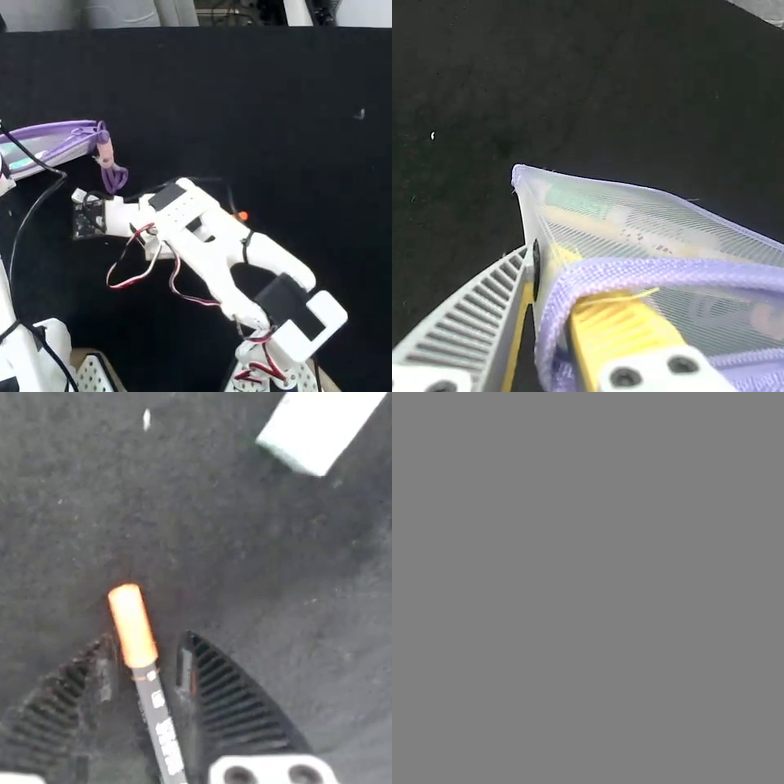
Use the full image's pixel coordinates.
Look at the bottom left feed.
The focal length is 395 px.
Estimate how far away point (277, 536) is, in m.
0.129
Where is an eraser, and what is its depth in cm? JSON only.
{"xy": [320, 428], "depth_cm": 9.8}
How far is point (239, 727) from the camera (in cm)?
9.1
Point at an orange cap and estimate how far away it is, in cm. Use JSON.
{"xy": [131, 623], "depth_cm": 12.5}
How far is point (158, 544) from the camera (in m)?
0.125
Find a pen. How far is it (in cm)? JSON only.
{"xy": [157, 724], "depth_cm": 13.6}
